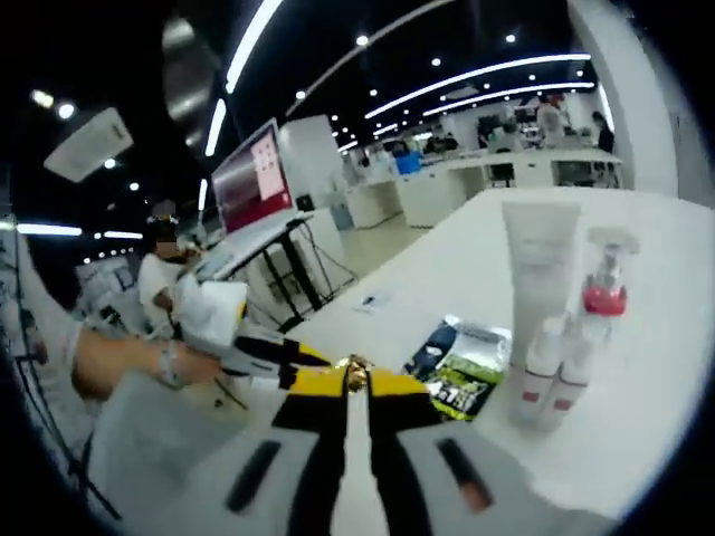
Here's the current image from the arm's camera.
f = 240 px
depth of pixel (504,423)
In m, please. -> 0.15
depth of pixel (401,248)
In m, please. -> 2.60
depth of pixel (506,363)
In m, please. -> 0.21
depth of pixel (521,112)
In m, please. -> 2.88
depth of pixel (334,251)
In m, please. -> 2.29
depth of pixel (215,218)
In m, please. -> 4.09
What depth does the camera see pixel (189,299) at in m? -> 0.17
